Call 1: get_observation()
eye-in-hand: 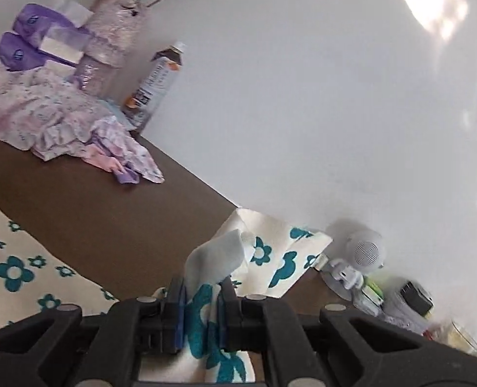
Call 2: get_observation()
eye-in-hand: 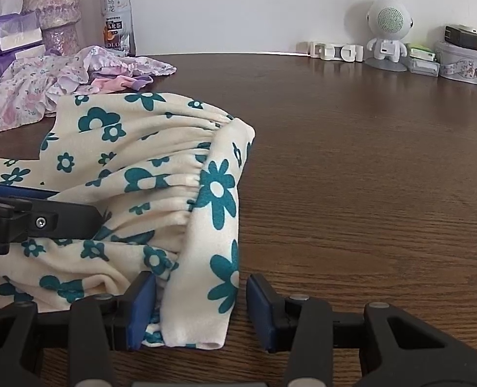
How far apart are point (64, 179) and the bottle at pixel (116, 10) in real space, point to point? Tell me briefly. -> 55.1cm or so.
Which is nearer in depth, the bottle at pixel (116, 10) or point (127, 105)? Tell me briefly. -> Point (127, 105) is the nearer one.
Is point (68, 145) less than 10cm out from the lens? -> no
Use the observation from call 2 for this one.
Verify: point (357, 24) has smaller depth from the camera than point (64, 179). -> no
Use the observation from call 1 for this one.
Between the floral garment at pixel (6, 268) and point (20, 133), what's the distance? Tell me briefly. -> Straight line: 24.2cm.
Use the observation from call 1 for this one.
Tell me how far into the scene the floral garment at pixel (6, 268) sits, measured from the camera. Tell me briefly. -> It's 20.4cm away.
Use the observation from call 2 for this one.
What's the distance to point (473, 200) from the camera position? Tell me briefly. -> I'd estimate 24.1cm.
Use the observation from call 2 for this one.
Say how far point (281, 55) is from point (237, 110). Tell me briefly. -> It's about 33.4cm.
